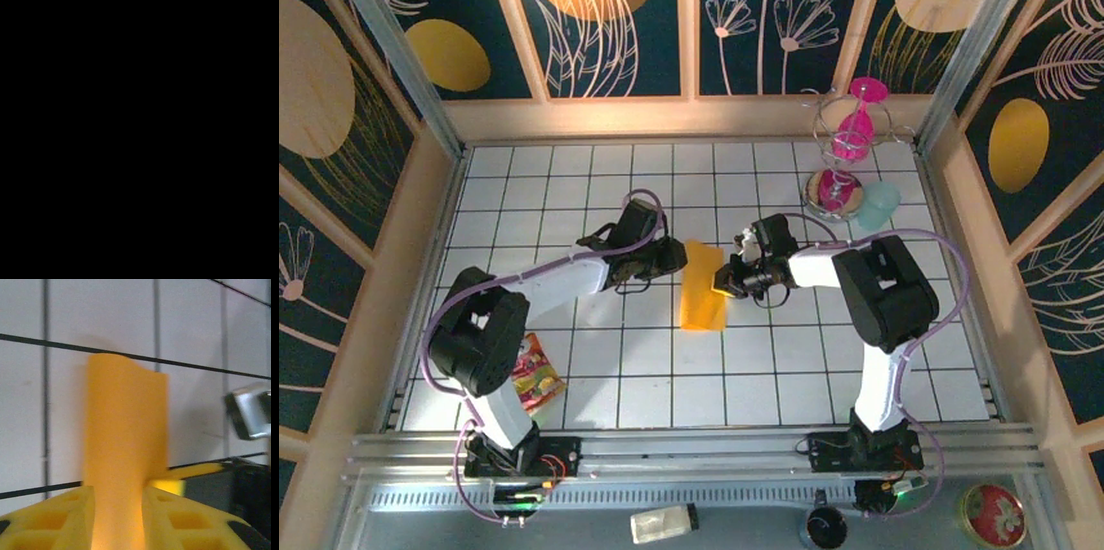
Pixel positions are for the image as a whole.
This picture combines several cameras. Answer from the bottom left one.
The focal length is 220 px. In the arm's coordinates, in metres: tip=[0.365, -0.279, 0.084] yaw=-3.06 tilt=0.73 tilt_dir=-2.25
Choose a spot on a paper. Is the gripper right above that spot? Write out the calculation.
Paper: at (123, 421)
Going straight down, the gripper lands at: (61, 468)
Gap right in the image ≈ 0.052 m
Gap up in the image ≈ 0.034 m
Image right, in the arm's axes = (cos(yaw), sin(yaw)) = (cos(-3.06), sin(-3.06)) = (-0.997, -0.082)
Image up, in the arm's axes = (-sin(yaw), cos(yaw)) = (0.082, -0.997)
Move = gap right · image right + gap up · image up = 0.052 · (-0.997, -0.082) + 0.034 · (0.082, -0.997) = (-0.049, -0.038) m
New position = tip + move = (0.365, -0.279) + (-0.049, -0.038) = (0.316, -0.317) m
Length of the move = √((-0.049)² + (-0.038)²) = 0.062 m
Lined up (within 0.02 m)? 0.062 ≥ 0.02, so no
